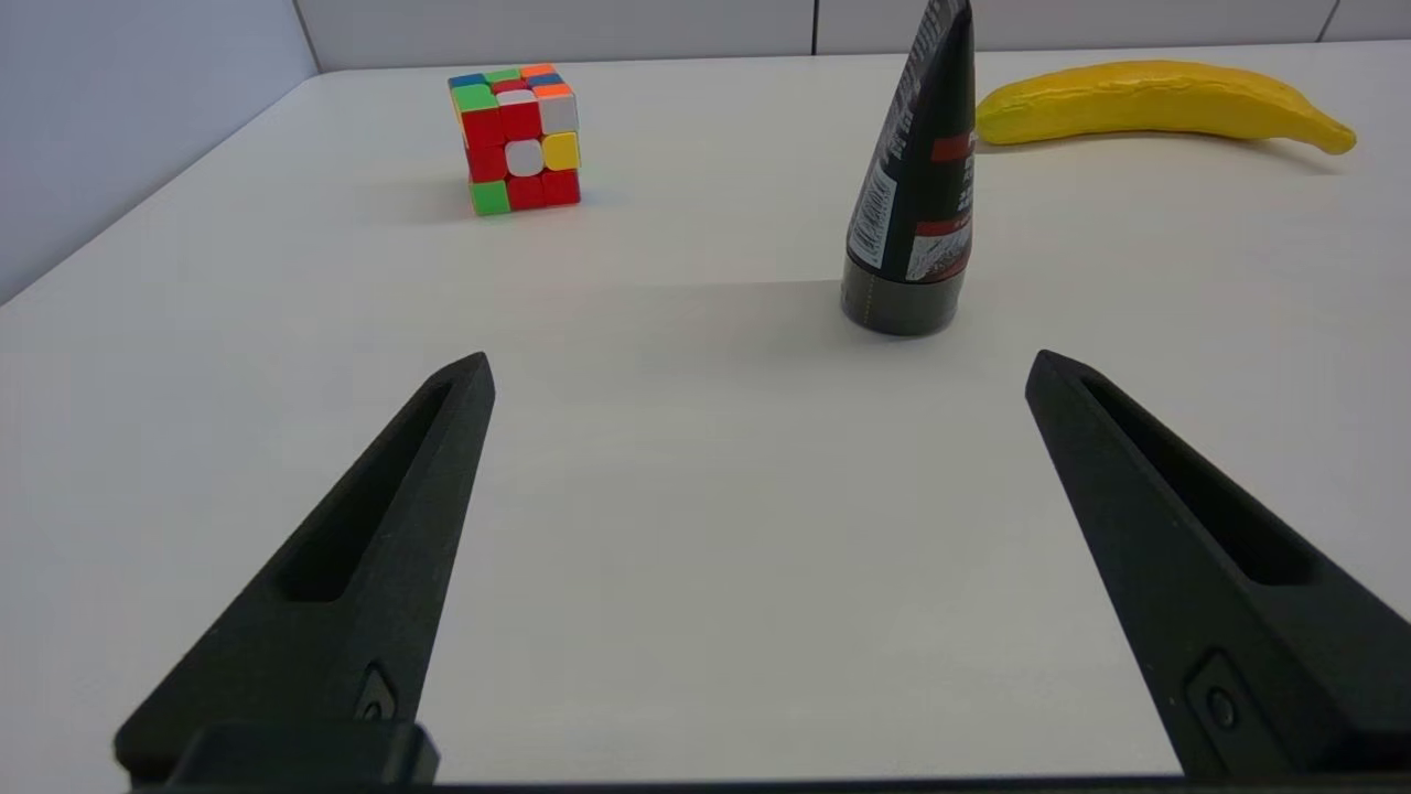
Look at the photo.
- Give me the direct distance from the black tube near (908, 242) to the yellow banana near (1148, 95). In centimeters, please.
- about 26.9 centimeters
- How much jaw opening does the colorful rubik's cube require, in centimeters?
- about 5.6 centimeters
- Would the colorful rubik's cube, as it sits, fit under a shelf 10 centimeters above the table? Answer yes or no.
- yes
